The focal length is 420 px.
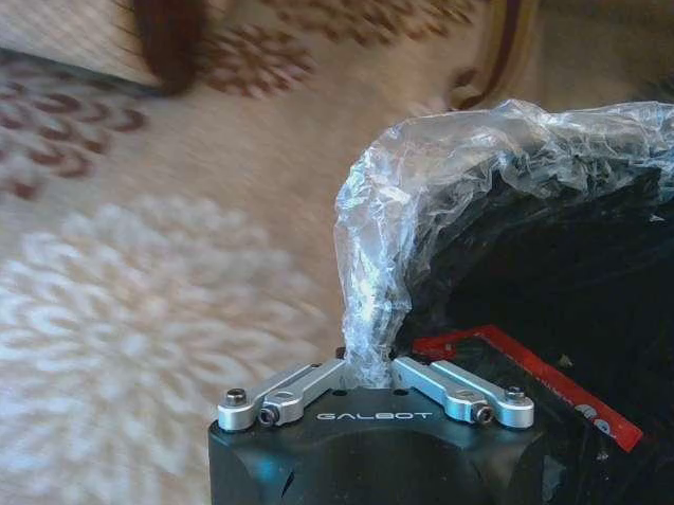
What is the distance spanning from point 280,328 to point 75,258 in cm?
29.4

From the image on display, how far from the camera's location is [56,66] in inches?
29.30

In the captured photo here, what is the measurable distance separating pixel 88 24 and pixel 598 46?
987 mm

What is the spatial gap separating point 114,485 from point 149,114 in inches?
21.93

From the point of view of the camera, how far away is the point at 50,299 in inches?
20.68

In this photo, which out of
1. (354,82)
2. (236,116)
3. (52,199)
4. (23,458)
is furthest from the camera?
(354,82)

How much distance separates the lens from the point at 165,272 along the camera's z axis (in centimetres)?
55.6

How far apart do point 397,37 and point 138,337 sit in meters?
0.759

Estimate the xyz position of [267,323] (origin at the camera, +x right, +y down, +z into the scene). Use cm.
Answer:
(-8.9, 9.0, 53.0)

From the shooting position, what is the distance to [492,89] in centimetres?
70.0

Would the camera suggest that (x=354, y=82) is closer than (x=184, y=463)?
No

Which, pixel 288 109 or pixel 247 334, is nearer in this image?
pixel 247 334

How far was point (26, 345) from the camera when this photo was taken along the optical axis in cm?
49.4

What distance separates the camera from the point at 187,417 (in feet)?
1.529

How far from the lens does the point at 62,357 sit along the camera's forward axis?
490 millimetres

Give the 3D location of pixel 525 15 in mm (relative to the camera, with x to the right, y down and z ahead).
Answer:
(269, -339, 594)

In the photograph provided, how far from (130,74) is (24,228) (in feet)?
0.900

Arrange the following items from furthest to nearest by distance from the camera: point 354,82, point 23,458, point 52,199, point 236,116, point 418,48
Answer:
1. point 418,48
2. point 354,82
3. point 236,116
4. point 52,199
5. point 23,458

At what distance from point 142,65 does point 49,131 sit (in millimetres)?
195

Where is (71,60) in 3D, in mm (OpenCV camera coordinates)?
(-406, -293, 637)

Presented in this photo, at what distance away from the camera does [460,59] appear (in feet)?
2.783

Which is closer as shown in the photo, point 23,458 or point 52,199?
point 23,458

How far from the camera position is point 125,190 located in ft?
2.035
